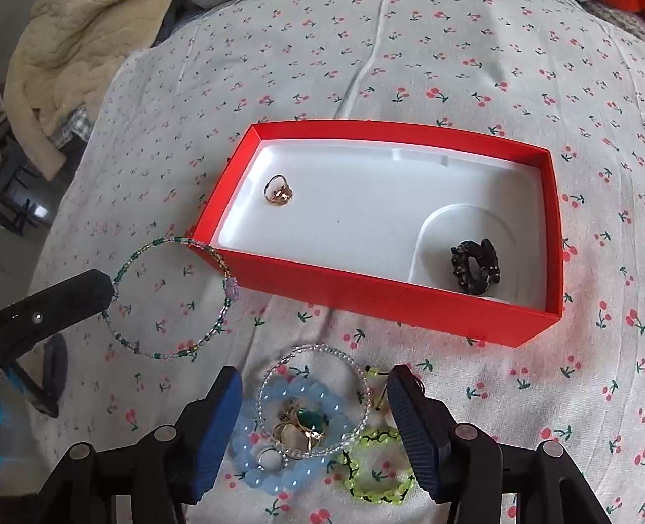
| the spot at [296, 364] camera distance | 17 centimeters |
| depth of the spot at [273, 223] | 17 centimeters |
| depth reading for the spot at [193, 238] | 15 centimeters |
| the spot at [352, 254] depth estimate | 15 centimeters |
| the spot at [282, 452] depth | 15 centimeters |
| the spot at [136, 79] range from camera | 45 centimeters |
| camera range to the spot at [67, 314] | 9 centimeters |
